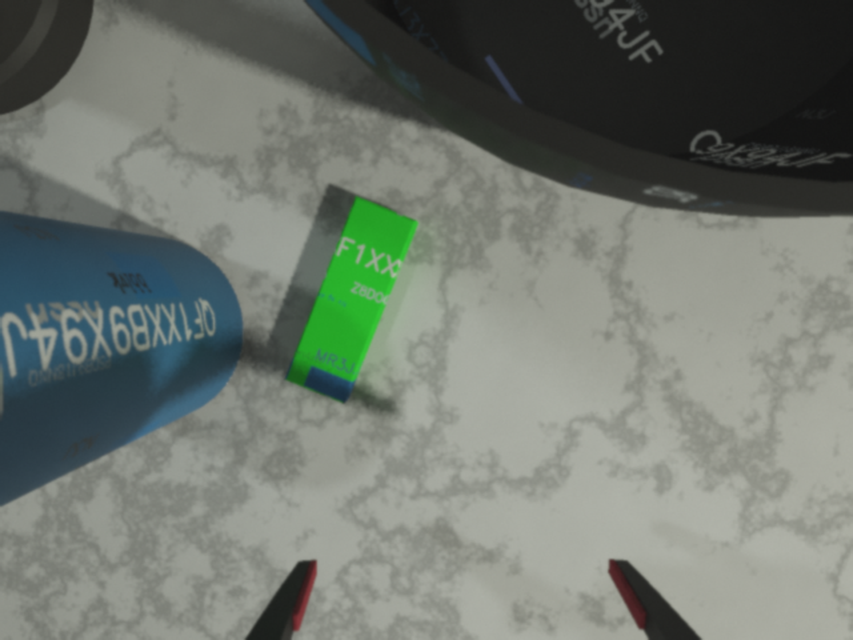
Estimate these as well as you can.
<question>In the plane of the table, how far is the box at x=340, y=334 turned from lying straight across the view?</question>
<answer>68°.</answer>
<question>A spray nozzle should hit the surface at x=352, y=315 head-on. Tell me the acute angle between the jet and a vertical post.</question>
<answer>0°.</answer>
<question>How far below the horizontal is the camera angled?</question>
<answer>86°.</answer>
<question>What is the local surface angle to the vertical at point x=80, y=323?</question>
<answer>0°.</answer>
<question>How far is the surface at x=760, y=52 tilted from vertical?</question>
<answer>90°.</answer>
